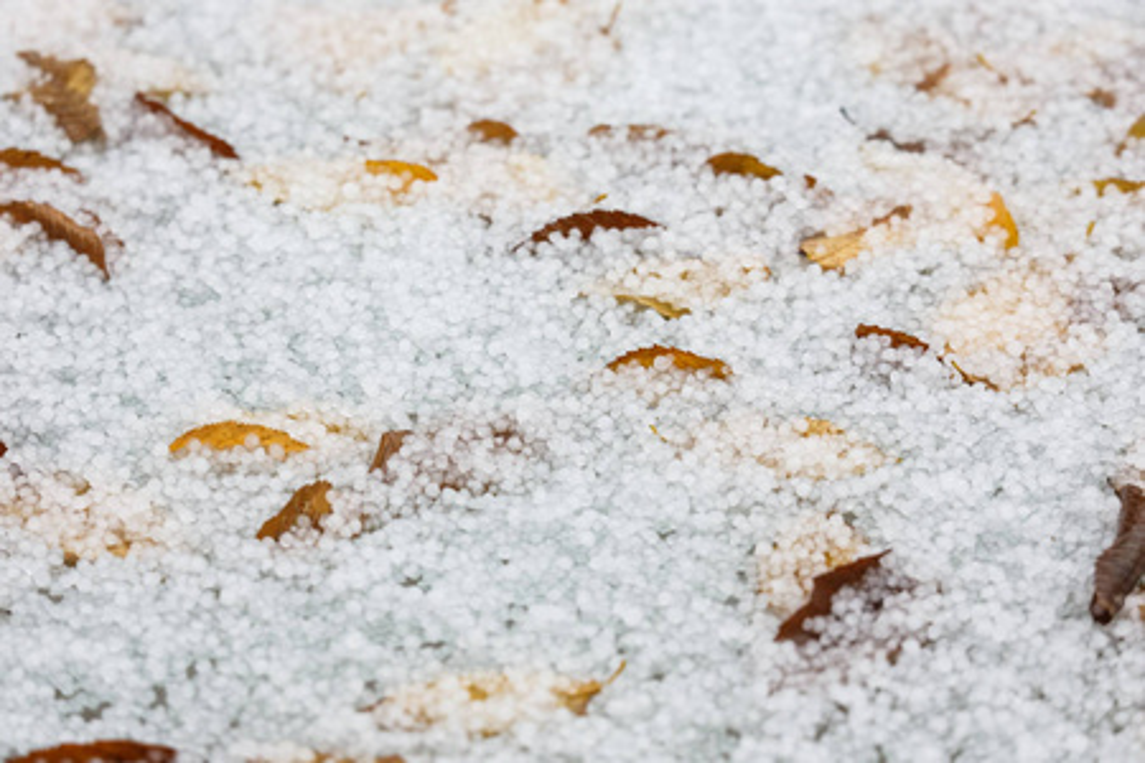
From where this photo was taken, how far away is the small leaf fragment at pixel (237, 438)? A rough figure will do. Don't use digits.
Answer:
seventy centimetres
